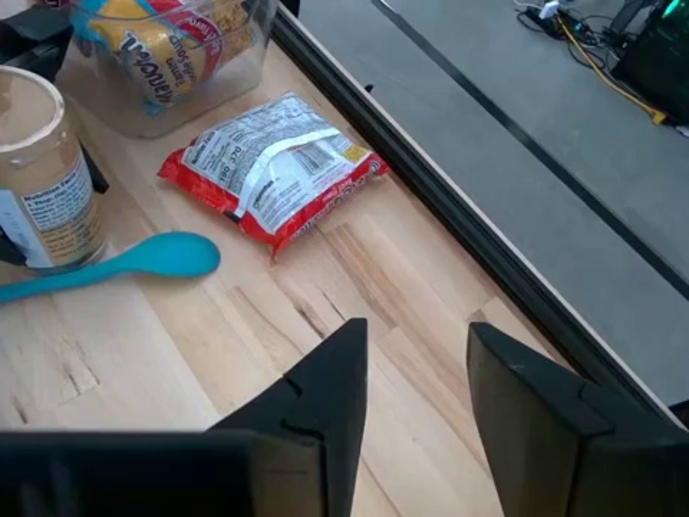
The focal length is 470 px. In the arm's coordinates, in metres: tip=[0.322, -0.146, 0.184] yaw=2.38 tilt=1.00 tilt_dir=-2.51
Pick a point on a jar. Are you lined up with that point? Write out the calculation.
Jar: pixel (10, 158)
Where the gripper would land, going straight down: (305, 485)
Offset right in the picture ≈ -0.156 m
Offset up in the picture ≈ 0.108 m
Picture right, in the arm's axes = (cos(yaw), sin(yaw)) = (cos(2.38), sin(2.38)) = (-0.724, 0.690)
Picture up, in the arm's axes = (-sin(yaw), cos(yaw)) = (-0.690, -0.724)
Move = offset right · picture right + offset up · picture up = -0.156 · (-0.724, 0.690) + 0.108 · (-0.690, -0.724) = (0.038, -0.186) m
Goal = tip + move = (0.322, -0.146) + (0.038, -0.186) = (0.360, -0.332) m
Length of the move = √(0.038² + (-0.186)²) = 0.190 m
Lined up (within 0.02 m)? 0.190 ≥ 0.02, so no
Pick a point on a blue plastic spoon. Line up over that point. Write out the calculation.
Blue plastic spoon: pixel (76, 277)
Where the gripper would land, going straight down: (305, 485)
Offset right in the picture ≈ -0.153 m
Offset up in the picture ≈ 0.110 m
Picture right, in the arm's axes = (cos(yaw), sin(yaw)) = (cos(2.38), sin(2.38)) = (-0.724, 0.690)
Picture up, in the arm's axes = (-sin(yaw), cos(yaw)) = (-0.690, -0.724)
Move = offset right · picture right + offset up · picture up = -0.153 · (-0.724, 0.690) + 0.110 · (-0.690, -0.724) = (0.035, -0.185) m
Goal = tip + move = (0.322, -0.146) + (0.035, -0.185) = (0.357, -0.331) m
Length of the move = √(0.035² + (-0.185)²) = 0.188 m
Lined up before moving (within 0.02 m)? 0.188 ≥ 0.02, so no
